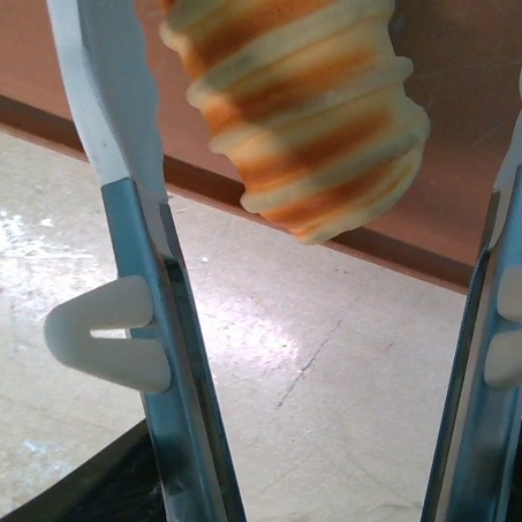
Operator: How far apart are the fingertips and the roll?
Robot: 7.5 cm
